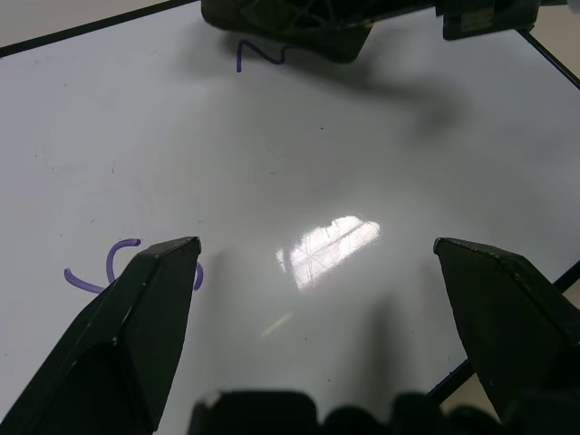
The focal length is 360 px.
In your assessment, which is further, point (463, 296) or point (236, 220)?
point (236, 220)

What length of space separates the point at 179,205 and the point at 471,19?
4.65 inches

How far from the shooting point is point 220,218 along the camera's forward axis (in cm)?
13.7

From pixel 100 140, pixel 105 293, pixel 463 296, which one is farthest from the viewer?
pixel 100 140

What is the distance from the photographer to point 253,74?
6.52 inches

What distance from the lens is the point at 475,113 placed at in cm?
16.5

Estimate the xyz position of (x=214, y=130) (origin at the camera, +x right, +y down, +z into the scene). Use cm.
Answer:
(-3.2, -3.8, 15.2)

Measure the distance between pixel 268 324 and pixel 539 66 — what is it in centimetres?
18.7

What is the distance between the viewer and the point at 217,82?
16.2cm

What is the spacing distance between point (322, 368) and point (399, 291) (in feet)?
0.129

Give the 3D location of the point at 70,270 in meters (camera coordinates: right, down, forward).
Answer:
(-0.077, 0.018, 0.124)

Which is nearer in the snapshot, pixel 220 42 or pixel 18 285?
pixel 18 285

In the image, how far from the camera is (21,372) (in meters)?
0.109

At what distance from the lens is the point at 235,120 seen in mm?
155

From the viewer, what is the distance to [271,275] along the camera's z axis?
0.130 m

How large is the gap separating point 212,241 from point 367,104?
0.307 feet

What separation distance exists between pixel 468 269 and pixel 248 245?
7.6 cm

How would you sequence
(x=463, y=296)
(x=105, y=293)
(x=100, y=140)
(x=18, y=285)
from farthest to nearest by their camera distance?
(x=100, y=140)
(x=18, y=285)
(x=463, y=296)
(x=105, y=293)

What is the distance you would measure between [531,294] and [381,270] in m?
0.068

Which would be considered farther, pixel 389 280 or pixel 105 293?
pixel 389 280

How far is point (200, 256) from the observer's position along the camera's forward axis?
131mm

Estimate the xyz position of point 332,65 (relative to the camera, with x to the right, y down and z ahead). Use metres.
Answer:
(0.020, -0.074, 0.171)

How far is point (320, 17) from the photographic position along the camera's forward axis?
0.117 meters
